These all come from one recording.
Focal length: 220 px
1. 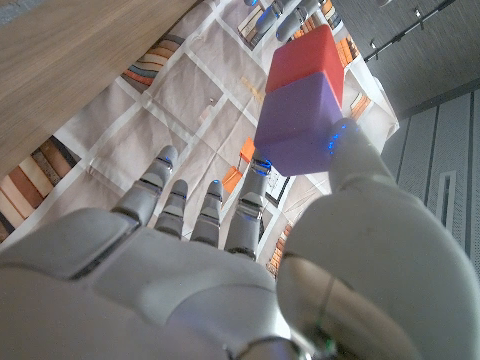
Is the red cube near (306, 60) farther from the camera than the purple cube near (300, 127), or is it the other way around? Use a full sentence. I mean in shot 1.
Between the red cube near (306, 60) and the purple cube near (300, 127), the one lying at greater depth is the red cube.
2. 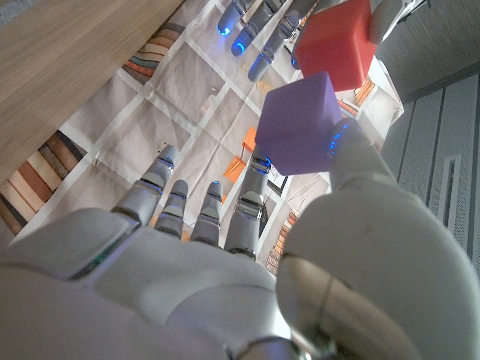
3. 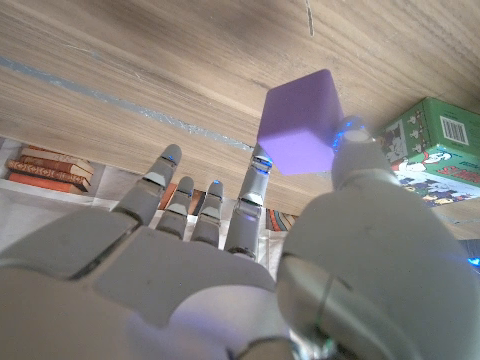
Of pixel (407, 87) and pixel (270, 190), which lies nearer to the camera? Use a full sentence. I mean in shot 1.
Between pixel (407, 87) and pixel (270, 190), the one closer to the camera is pixel (270, 190).
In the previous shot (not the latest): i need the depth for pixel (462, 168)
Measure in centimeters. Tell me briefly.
The z-distance from the camera to pixel (462, 168) is 130cm.
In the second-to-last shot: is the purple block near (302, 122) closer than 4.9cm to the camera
No
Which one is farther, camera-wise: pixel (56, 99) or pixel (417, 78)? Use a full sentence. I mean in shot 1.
Of pixel (56, 99) and pixel (417, 78), the one with the larger depth is pixel (417, 78).
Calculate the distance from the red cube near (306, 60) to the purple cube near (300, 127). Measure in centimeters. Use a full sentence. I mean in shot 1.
The purple cube near (300, 127) lies at a distance from the red cube near (306, 60) of about 5cm.
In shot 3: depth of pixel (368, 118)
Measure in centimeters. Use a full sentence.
Seen from the camera, pixel (368, 118) lies at a depth of 27cm.
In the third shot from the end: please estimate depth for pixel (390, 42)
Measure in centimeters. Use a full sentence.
Seen from the camera, pixel (390, 42) lies at a depth of 161cm.
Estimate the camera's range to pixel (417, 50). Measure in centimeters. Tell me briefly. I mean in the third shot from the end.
The range from the camera to pixel (417, 50) is 161cm.
